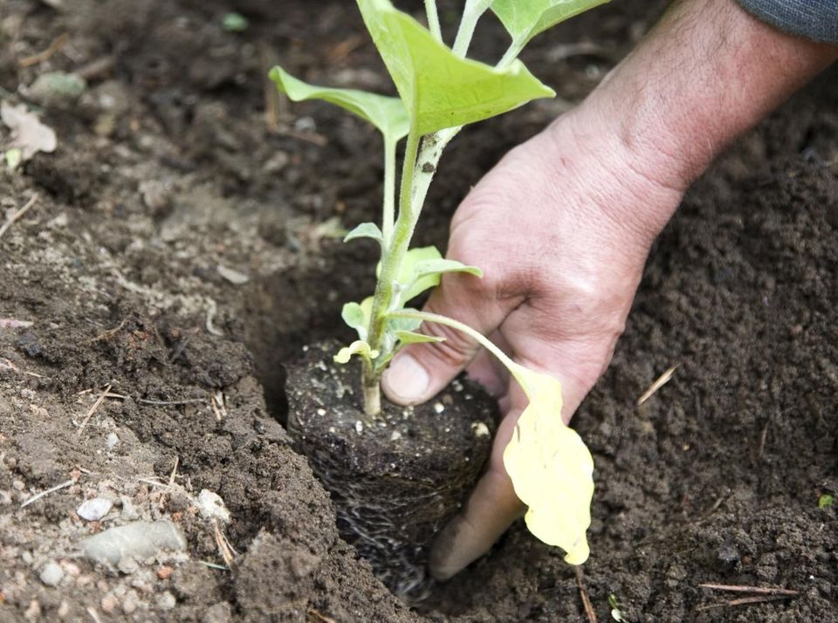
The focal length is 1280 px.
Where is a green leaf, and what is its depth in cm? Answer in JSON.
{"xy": [352, 102], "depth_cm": 48.0}
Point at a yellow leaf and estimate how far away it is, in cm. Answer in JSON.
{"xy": [551, 468], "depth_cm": 41.2}
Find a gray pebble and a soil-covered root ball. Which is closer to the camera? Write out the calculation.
Gray pebble: at (133, 542), depth ≈ 39.7 cm
Soil-covered root ball: at (388, 462), depth ≈ 46.2 cm
Comparison: 39.7 < 46.2
Closer to the camera: gray pebble
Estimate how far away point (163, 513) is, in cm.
41.1
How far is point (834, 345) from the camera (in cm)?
48.5
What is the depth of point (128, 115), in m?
0.597
